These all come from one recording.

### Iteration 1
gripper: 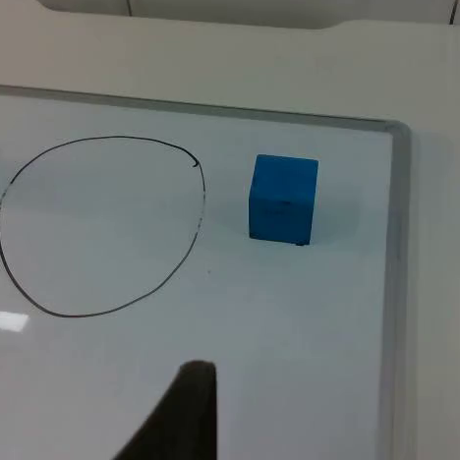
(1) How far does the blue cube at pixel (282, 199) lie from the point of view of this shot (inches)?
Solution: 17.3

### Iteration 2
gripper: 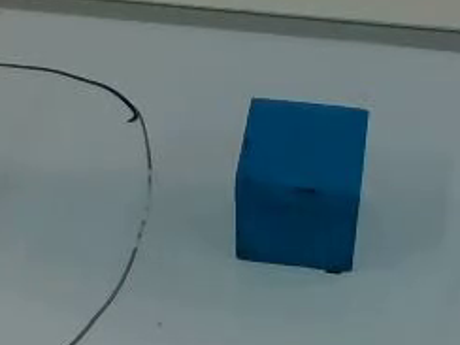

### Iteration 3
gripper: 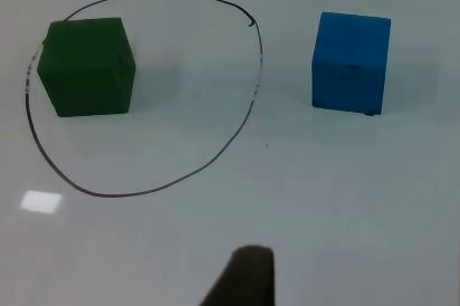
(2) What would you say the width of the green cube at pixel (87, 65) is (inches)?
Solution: 2.7
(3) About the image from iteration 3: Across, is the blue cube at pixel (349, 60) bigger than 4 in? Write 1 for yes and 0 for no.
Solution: 0
